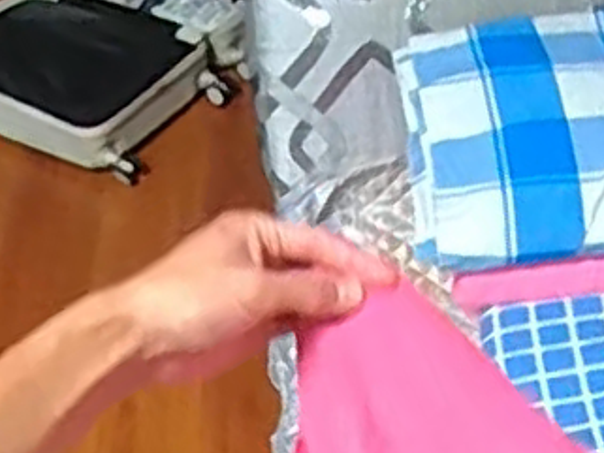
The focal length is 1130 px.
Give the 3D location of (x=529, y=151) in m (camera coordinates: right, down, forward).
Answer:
(0.251, -0.083, 1.236)

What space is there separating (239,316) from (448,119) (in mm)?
800

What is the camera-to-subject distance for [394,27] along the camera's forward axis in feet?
4.79

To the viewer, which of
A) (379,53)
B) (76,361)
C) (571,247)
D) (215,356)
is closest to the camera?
(76,361)

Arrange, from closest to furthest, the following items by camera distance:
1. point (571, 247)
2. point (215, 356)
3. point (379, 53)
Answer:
1. point (215, 356)
2. point (571, 247)
3. point (379, 53)

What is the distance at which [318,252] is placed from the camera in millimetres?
567

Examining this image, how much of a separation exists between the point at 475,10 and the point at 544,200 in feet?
1.21

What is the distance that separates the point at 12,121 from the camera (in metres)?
2.24

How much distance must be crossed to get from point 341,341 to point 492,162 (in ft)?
2.31

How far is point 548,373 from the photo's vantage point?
1.17 m

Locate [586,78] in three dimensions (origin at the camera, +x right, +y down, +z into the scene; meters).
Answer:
(0.324, -0.170, 1.277)

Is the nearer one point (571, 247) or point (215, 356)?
point (215, 356)

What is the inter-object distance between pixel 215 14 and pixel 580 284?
1457mm

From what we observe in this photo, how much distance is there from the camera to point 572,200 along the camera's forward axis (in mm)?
1196

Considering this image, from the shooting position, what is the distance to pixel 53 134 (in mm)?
2191

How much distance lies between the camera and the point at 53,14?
2.45 meters

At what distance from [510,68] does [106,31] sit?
53.13 inches

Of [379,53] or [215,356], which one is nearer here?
[215,356]

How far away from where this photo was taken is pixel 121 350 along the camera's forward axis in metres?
0.52

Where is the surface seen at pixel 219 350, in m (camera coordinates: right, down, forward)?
(-0.040, 0.060, 0.547)

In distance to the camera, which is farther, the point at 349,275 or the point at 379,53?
the point at 379,53

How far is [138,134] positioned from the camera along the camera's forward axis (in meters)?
2.24

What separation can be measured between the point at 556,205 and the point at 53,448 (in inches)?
31.84
